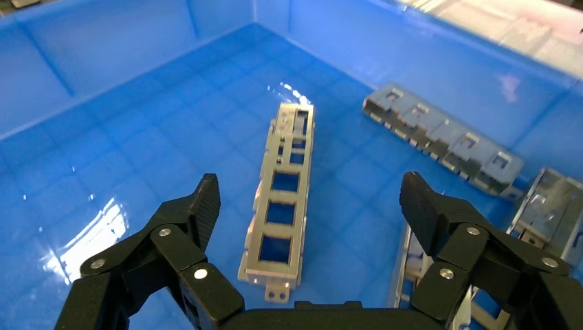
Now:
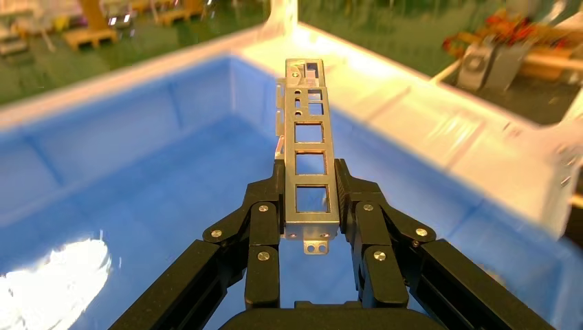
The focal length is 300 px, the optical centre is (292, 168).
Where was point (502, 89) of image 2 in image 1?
hidden
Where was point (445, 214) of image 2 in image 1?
[514, 113]
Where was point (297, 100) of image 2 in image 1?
moved
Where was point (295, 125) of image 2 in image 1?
moved
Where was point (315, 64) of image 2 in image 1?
moved
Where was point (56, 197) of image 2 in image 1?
[68, 110]
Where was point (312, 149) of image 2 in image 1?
moved
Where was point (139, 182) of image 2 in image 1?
[155, 95]
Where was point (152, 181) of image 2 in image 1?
[169, 94]
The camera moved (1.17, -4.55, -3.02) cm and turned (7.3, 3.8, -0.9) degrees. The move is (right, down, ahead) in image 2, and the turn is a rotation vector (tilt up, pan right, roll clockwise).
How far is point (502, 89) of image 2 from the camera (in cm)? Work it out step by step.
Match in image 1: hidden, so can't triangulate
Depth ≈ 117.5 cm
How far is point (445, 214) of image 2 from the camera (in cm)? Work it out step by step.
Match in image 1: (514, 113)
Lens distortion: small
With the camera's turn undone = (514, 113) rotated by (-7.3, -3.8, 0.9) degrees = (482, 157)
Disparity in y = 157 − 214 = -57 px
Pixels from centre = 157 − 168 = -11 px
Depth = (focal length × move down − pixels from centre × move ahead) / disparity = (300 × (-4.55) − (-11) × (-3.02)) / (-57) = (-1365 − 33.22) / (-57) = -1398.22 / (-57) = 24.5 cm
